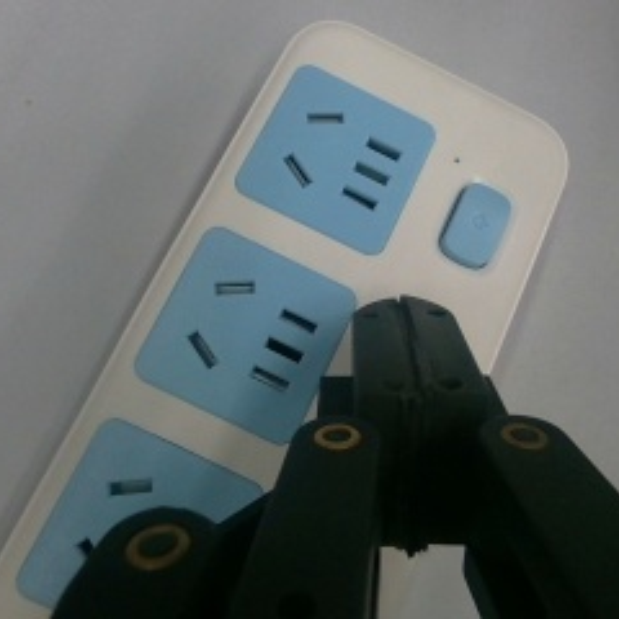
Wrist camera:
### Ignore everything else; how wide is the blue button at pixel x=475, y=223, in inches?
0.4 inches.

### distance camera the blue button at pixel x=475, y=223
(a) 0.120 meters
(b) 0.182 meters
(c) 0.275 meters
(a) 0.120 meters

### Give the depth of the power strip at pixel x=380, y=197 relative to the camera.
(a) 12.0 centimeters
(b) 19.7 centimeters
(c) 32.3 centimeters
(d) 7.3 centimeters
(a) 12.0 centimeters

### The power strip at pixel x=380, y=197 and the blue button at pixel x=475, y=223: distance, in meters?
0.021 meters.

